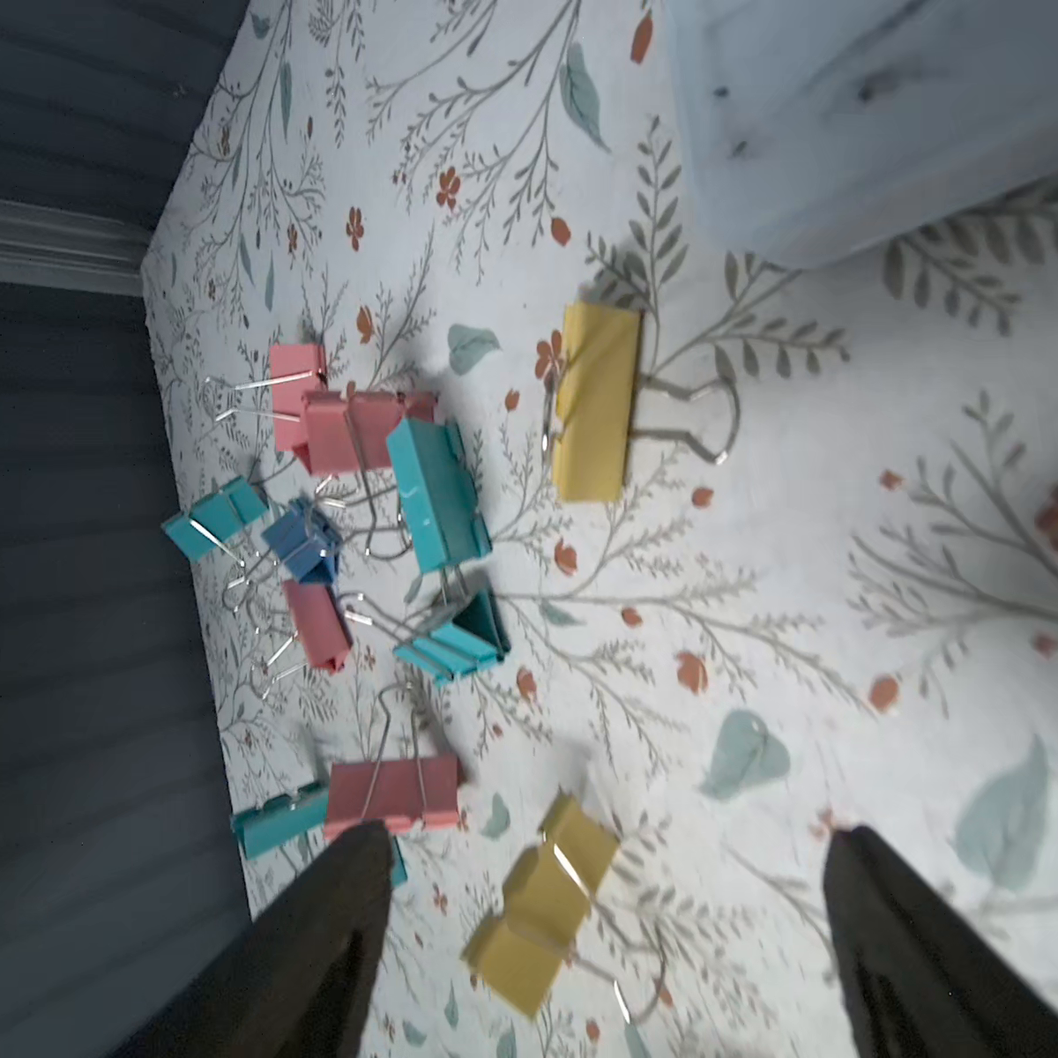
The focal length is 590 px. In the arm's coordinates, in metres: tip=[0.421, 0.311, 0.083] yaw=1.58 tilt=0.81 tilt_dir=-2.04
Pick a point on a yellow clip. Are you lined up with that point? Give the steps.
Yellow clip: at (538, 901)
Spot straight below the gripper: (812, 712)
Gap right in the image ≈ -0.067 m
Gap up in the image ≈ -0.065 m
Image right, in the arm's axes = (cos(yaw), sin(yaw)) = (cos(1.58), sin(1.58)) = (-0.009, 1.000)
Image up, in the arm's axes = (-sin(yaw), cos(yaw)) = (-1.000, -0.009)
Move = gap right · image right + gap up · image up = -0.067 · (-0.009, 1.000) + (-0.065) · (-1.000, -0.009) = (0.066, -0.066) m
New position = tip + move = (0.421, 0.311) + (0.066, -0.066) = (0.487, 0.245) m
Length of the move = √(0.066² + (-0.066)²) = 0.093 m
Lined up (within 0.02 m)? 0.093 ≥ 0.02, so no
